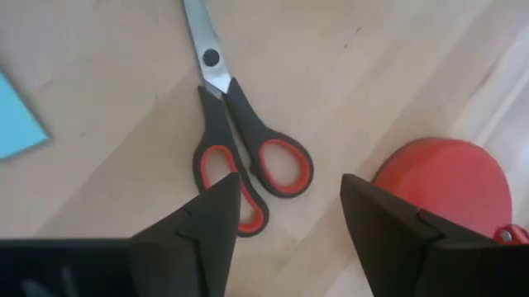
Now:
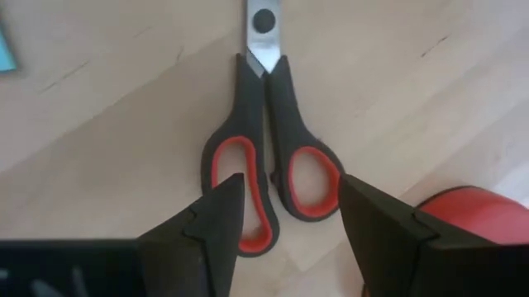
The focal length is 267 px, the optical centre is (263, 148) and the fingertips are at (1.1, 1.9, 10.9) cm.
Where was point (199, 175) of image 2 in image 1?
[193, 179]
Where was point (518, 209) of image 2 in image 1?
[472, 148]
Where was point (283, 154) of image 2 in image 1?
[253, 150]
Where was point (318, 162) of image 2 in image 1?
[284, 150]
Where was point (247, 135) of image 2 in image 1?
[221, 143]
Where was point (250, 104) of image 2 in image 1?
[217, 120]
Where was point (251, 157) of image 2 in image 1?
[229, 158]
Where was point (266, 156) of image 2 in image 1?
[241, 155]
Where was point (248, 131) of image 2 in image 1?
[221, 140]
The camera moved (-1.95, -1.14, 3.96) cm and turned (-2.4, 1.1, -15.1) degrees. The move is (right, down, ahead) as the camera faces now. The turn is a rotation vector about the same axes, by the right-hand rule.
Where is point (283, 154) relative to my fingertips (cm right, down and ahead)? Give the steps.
Match in image 1: (253, 150)
Lens distortion: small
Corrected for the turn = (253, 150) rotated by (2.4, -1.1, 15.1) degrees = (249, 136)
Parallax in x = 249 - 283 = -34 px
Pixels from centre = 249 - 263 = -14 px
Depth = (focal length × move right - pixels from centre × move ahead) / parallax = (267 × (-1.95) - (-14) × 3.96) / (-34) = (-520.65 - (-55.44)) / (-34) = -465.21 / (-34) = 13.7 cm
Right of the camera = (x - centre x) × depth / focal length = (283 - 263) × 13.7 / 267 = 1.0 cm
Down from the camera = (y - centre y) × depth / focal length = (154 - 148) × 13.7 / 267 = 0.3 cm
Offset = (right, down, depth) - fingertips = (1.0, 0.3, 13.7) - (1.1, 1.9, 10.9) = (-0.1, -1.6, 2.8) cm
If I closed now, would that point be between the fingertips? no
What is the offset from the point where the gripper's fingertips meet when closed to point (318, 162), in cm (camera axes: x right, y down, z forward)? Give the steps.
Match in image 1: (284, 150)
Lens distortion: small
Corrected for the turn = (284, 150) rotated by (2.4, -1.1, 15.1) degrees = (279, 144)
Parallax in x = 279 - 318 = -39 px
Pixels from centre = 279 - 263 = 16 px
Depth = (focal length × move right - pixels from centre × move ahead) / parallax = (267 × (-1.95) - 16 × 3.96) / (-39) = (-520.65 - 63.36) / (-39) = -584.01 / (-39) = 15.0 cm
Right of the camera = (x - centre x) × depth / focal length = (318 - 263) × 15.0 / 267 = 3.1 cm
Down from the camera = (y - centre y) × depth / focal length = (162 - 148) × 15.0 / 267 = 0.8 cm
Offset = (right, down, depth) - fingertips = (3.1, 0.8, 15.0) - (1.1, 1.9, 10.9) = (2.0, -1.1, 4.1) cm
If I closed now, would that point be between the fingertips? no
